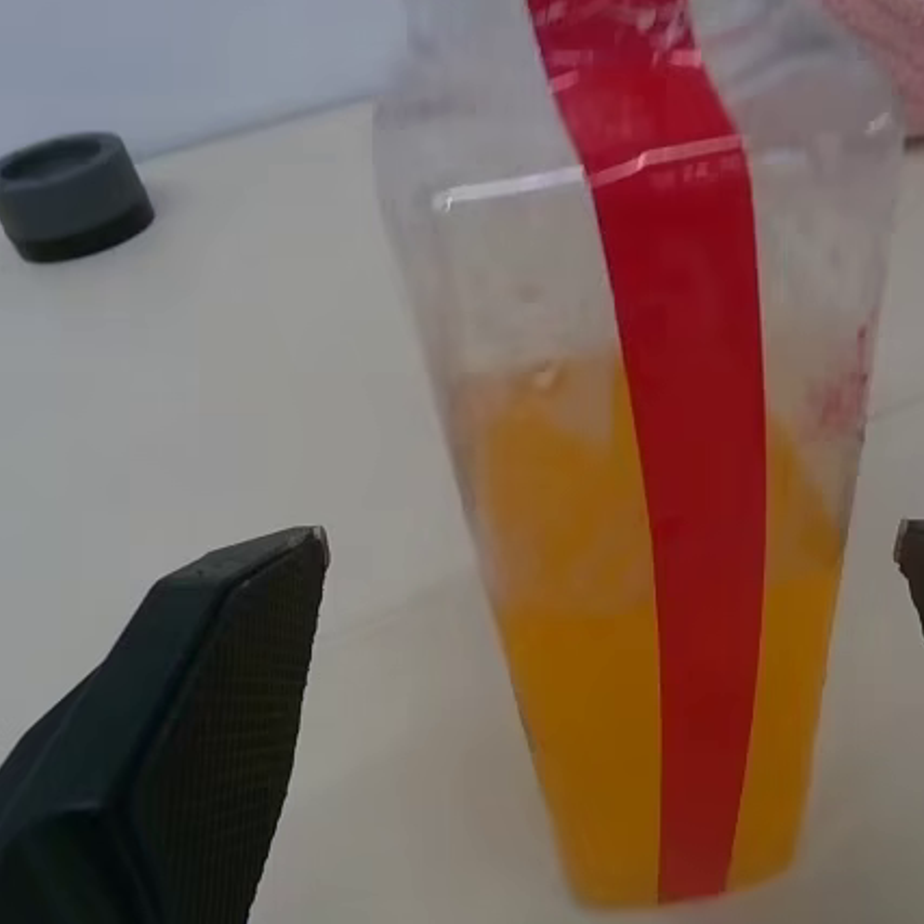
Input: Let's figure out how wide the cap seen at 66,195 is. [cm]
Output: roughly 6.0 centimetres
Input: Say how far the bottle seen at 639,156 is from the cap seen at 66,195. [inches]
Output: roughly 14.8 inches
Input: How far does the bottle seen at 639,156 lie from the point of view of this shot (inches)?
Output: roughly 2.8 inches
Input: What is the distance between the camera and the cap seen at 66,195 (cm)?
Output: roughly 36.5 centimetres
